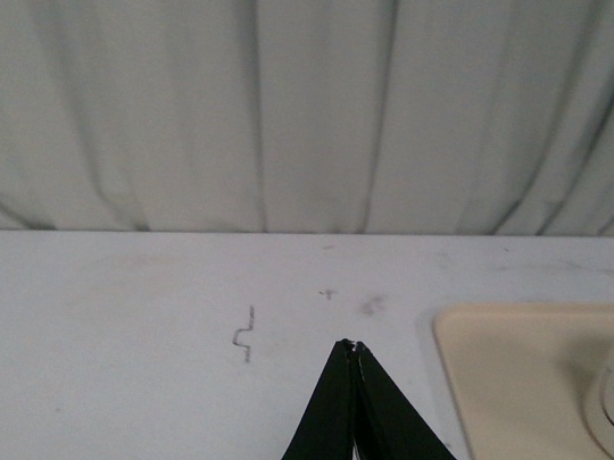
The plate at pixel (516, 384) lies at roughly 15 inches from the camera.
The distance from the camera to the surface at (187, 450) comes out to 12 inches.
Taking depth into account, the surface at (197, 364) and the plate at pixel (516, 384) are 11 inches apart.
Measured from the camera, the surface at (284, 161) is 19 inches away.
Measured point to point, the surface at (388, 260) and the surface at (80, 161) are 14 inches apart.
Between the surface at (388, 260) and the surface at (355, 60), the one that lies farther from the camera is the surface at (388, 260).
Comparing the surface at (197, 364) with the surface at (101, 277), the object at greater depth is the surface at (101, 277).
